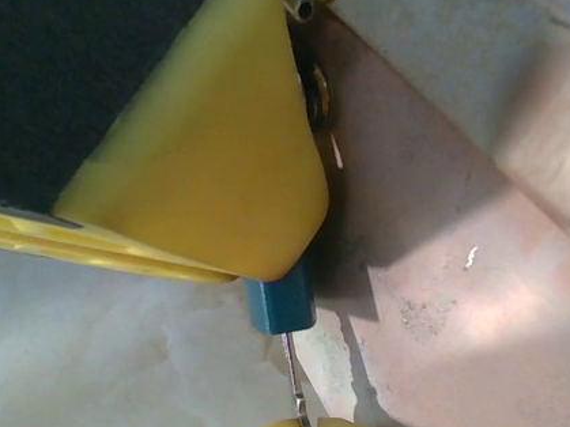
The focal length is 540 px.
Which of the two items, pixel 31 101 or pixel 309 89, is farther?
pixel 309 89

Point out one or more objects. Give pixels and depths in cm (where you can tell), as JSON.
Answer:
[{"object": "blue-teal padlock", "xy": [279, 303], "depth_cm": 8.4}, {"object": "thin silvery key", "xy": [294, 380]}]

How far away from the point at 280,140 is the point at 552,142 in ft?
0.099

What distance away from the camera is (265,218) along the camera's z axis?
0.069 meters

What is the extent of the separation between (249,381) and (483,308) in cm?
12.0

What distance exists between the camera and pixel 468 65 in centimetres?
5.7

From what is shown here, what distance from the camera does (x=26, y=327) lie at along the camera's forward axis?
0.193 m

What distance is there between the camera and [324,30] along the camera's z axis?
0.269ft

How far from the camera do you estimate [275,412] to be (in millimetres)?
163

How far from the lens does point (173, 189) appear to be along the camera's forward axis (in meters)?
0.054

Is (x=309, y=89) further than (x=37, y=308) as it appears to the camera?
No

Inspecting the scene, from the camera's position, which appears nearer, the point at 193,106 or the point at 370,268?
the point at 193,106

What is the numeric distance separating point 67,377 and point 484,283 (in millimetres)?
158

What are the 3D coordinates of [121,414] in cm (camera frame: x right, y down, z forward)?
(-5.2, 6.4, 16.8)

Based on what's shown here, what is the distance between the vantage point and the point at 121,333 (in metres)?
0.186

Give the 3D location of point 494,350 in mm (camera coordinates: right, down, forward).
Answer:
(25, 17, 63)

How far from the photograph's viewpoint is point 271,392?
16.7 centimetres
